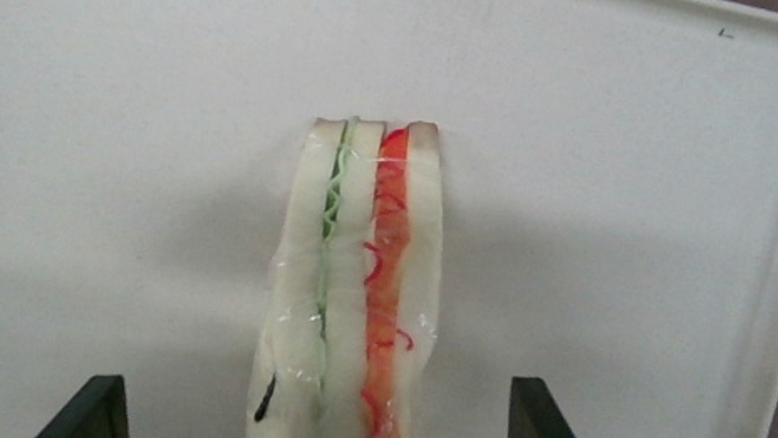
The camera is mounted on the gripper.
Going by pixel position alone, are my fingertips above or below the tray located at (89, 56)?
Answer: below
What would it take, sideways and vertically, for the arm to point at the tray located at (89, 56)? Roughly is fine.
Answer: left by 9 cm, then up by 8 cm
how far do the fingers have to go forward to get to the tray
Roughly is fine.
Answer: 8 cm
